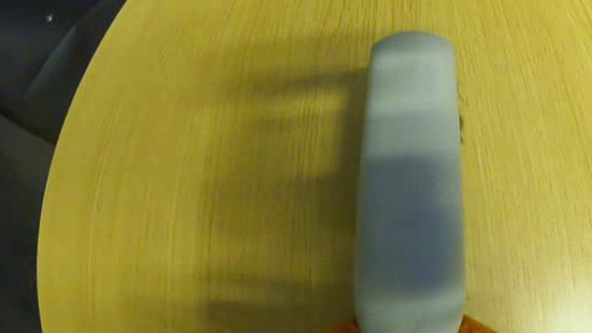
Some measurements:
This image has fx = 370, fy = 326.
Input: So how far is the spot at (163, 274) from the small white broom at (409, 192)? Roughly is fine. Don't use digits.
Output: one hundred seventy millimetres
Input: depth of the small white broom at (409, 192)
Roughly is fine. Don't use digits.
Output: one hundred thirteen millimetres
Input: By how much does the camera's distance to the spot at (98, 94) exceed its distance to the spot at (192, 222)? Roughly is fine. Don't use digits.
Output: ninety-six millimetres
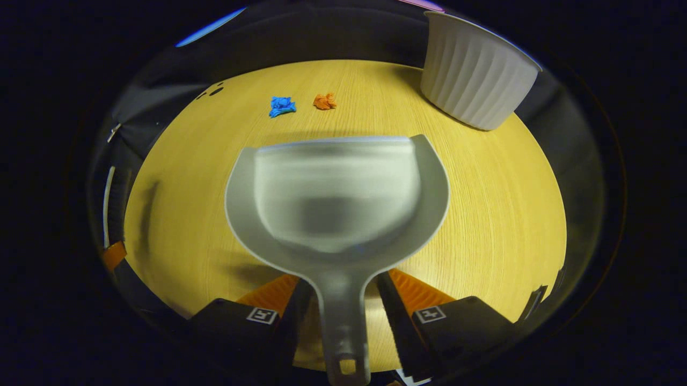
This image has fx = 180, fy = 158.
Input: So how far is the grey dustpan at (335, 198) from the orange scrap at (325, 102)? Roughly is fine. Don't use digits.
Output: one hundred sixty-five millimetres
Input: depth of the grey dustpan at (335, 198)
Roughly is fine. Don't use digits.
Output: one hundred seventy millimetres
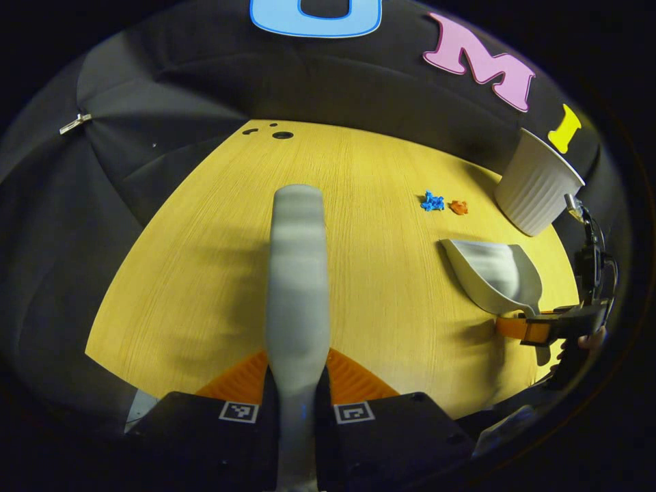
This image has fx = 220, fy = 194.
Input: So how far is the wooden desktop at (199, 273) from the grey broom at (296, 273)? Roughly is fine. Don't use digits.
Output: one hundred eighty millimetres
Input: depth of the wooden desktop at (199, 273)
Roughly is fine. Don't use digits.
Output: two hundred thirty-four millimetres
